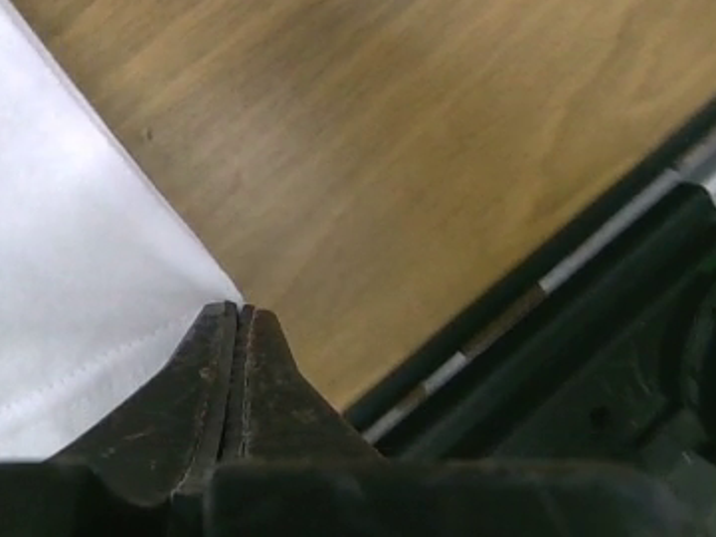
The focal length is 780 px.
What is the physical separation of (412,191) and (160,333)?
0.217ft

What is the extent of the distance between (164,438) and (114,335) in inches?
3.42

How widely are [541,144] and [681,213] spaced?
0.170ft

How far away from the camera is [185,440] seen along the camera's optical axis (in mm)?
83

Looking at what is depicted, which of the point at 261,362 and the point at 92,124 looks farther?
the point at 92,124

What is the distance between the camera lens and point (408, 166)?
0.181m

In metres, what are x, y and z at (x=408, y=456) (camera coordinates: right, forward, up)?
(0.012, 0.204, -0.048)

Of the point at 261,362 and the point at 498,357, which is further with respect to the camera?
the point at 498,357

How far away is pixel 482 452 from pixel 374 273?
0.193 ft

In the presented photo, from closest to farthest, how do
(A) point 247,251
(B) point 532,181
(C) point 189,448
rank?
1. (C) point 189,448
2. (A) point 247,251
3. (B) point 532,181

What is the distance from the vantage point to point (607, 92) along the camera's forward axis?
19.9cm

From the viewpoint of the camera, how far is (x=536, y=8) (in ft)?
0.605

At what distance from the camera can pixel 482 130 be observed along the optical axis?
0.187 meters

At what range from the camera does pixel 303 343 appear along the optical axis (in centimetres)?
18.2

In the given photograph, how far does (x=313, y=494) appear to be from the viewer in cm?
3.4

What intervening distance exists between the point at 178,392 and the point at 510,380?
0.130 m

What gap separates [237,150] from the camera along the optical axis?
164mm

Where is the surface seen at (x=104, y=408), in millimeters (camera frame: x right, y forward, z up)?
(-56, 168, -31)

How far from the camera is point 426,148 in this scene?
182mm

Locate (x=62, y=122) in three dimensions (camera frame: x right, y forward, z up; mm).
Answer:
(-58, 147, 29)

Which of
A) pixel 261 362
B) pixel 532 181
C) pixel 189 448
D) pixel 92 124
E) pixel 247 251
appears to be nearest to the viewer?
pixel 189 448

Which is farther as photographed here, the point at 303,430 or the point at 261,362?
the point at 261,362
